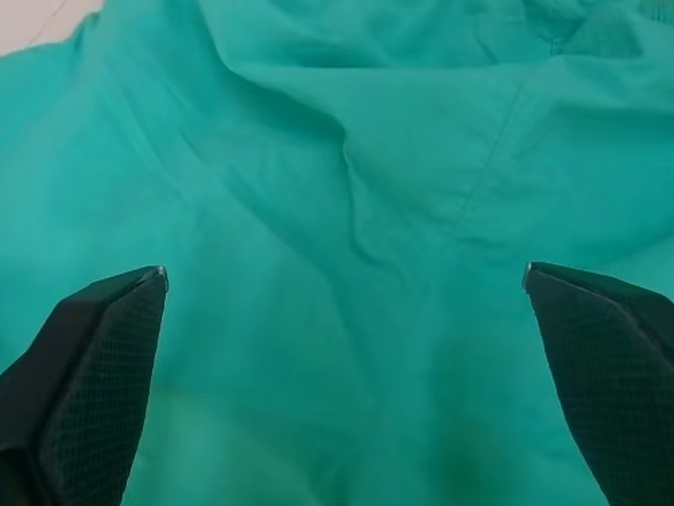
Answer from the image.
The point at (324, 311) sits 15 cm from the camera.
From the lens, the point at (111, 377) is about 8 cm away.
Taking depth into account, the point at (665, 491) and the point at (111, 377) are 7 cm apart.
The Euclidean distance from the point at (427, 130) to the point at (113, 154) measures 9 cm.
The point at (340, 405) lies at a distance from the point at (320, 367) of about 1 cm.
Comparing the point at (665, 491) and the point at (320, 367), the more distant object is the point at (320, 367).
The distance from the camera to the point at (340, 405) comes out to 13 cm.
